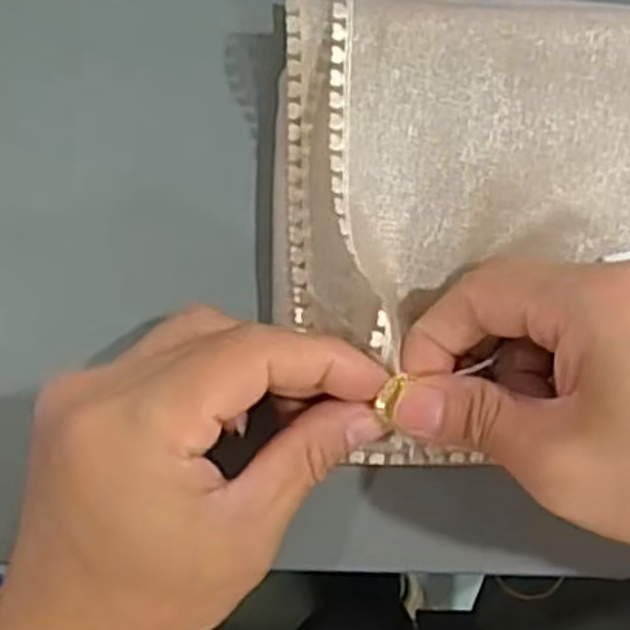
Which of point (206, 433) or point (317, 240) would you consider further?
point (317, 240)

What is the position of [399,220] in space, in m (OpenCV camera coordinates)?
(0.029, -0.031, 0.300)

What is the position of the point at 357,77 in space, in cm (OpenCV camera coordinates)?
(1.5, -7.6, 29.9)

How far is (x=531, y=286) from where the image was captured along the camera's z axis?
0.841ft

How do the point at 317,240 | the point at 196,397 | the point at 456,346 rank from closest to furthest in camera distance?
1. the point at 196,397
2. the point at 456,346
3. the point at 317,240

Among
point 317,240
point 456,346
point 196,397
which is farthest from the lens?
point 317,240

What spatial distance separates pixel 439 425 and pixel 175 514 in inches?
3.31

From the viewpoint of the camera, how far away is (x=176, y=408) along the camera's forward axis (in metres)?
0.245

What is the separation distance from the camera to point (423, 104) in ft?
0.992

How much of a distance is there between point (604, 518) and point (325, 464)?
0.090 meters

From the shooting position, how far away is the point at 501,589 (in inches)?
17.67

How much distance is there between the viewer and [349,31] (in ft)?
0.982

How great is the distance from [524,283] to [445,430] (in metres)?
0.053

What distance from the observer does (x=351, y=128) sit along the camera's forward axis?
11.74 inches

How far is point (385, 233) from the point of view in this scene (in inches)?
11.77

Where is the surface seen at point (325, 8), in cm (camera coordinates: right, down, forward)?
(0.5, -9.7, 30.1)

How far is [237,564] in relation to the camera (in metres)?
0.267

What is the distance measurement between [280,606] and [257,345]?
10.20 inches

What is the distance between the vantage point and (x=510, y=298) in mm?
260

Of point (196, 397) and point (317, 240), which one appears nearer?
point (196, 397)

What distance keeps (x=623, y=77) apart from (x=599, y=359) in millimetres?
120

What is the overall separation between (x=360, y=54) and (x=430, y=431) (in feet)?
0.405
